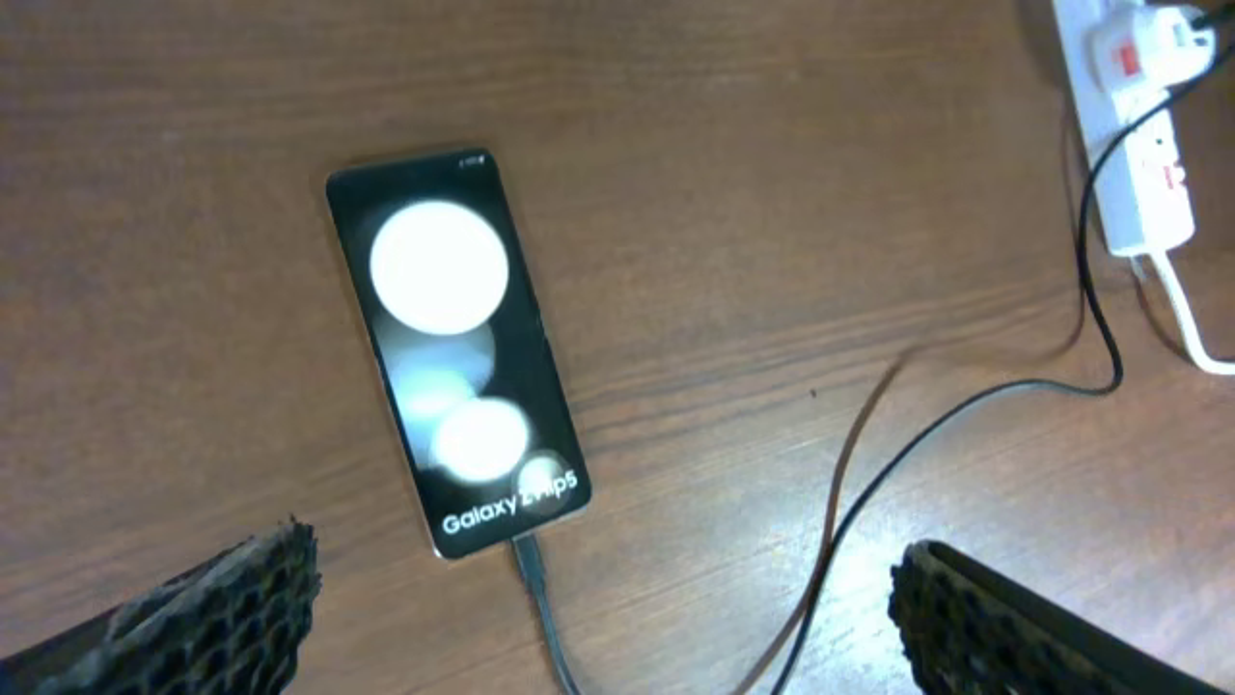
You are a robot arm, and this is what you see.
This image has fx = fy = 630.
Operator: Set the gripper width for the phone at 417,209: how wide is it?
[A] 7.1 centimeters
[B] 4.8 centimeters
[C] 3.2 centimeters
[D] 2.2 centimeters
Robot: [A]
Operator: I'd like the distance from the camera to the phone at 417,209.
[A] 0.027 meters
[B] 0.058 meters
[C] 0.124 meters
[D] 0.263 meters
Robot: [D]
